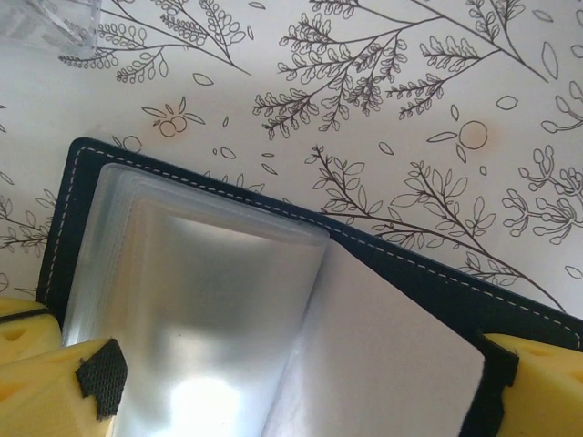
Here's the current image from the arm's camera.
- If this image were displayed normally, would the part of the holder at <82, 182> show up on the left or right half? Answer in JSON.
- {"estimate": "left"}
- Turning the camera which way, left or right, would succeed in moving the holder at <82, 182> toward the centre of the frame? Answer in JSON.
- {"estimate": "left"}
